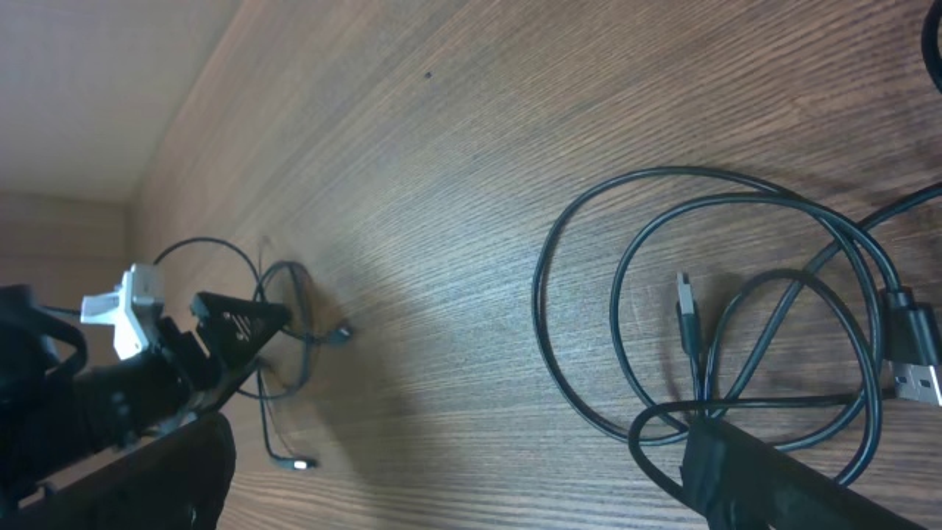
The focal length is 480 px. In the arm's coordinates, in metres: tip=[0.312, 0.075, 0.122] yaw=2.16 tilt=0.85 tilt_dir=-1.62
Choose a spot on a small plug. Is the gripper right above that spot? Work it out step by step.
Small plug: at (914, 343)
Where the gripper would land: (686, 360)
Gap right in the image ≈ 0.067 m
Gap up in the image ≈ 0.013 m
Image right, in the arm's axes = (cos(yaw), sin(yaw)) = (cos(2.16), sin(2.16)) = (-0.556, 0.831)
Image up, in the arm's axes = (-sin(yaw), cos(yaw)) = (-0.831, -0.556)
Move = gap right × image right + gap up × image up = 0.067 × (-0.556, 0.831) + 0.013 × (-0.831, -0.556) = (-0.048, 0.048) m
Target = tip + move = (0.312, 0.075) + (-0.048, 0.048) = (0.264, 0.123) m
Distance to move = √((-0.048)² + 0.048²) = 0.068 m
Lined up (within 0.02 m)? 0.068 ≥ 0.02, so no
